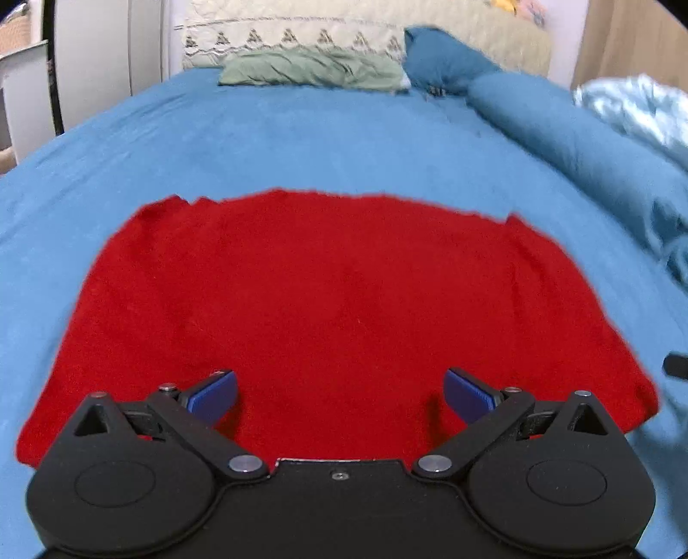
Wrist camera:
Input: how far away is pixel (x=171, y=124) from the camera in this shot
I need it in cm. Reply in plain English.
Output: The camera sees pixel (x=171, y=124) at a depth of 49.3 cm.
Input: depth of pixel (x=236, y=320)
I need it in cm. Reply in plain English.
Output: Pixel (x=236, y=320) has a depth from the camera of 19.2 cm.
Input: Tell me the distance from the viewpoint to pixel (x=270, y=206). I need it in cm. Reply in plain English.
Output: Seen from the camera, pixel (x=270, y=206) lies at a depth of 29.1 cm.
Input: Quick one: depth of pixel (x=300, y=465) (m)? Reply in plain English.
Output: In this image, the depth of pixel (x=300, y=465) is roughly 0.061 m.
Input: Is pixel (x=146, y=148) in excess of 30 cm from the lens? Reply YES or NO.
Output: YES
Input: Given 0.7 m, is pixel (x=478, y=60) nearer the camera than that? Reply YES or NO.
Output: NO
